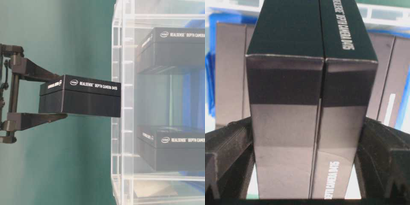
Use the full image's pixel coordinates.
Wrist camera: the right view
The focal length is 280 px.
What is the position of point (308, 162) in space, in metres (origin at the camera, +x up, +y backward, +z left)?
(-0.029, -0.136, 0.000)

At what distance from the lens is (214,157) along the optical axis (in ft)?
0.286

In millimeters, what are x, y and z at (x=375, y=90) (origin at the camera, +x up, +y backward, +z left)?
(13, -292, -71)

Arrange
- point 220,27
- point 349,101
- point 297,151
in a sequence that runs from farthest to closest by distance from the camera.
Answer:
1. point 220,27
2. point 297,151
3. point 349,101

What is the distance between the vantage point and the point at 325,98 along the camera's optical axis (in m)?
0.106

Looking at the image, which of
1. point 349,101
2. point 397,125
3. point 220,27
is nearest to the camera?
point 349,101

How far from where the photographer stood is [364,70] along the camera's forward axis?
98mm

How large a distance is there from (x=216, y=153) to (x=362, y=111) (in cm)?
5.7

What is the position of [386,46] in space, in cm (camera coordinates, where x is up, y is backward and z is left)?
(5.6, -27.8, -7.9)

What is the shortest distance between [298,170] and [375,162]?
47mm

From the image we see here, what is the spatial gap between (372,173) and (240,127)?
6.1 cm

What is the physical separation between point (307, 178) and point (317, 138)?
3.2 cm

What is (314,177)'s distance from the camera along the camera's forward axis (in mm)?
144

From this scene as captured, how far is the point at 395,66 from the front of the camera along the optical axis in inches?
11.17

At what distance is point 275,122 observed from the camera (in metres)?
0.113

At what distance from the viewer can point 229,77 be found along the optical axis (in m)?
0.296

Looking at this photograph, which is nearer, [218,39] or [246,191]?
[246,191]

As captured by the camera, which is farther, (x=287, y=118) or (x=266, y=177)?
(x=266, y=177)

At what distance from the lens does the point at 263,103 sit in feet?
0.348

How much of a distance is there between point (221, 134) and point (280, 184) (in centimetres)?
5.4

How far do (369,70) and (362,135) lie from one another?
0.035 m

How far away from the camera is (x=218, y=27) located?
0.283 meters

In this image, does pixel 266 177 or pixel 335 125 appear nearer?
pixel 335 125
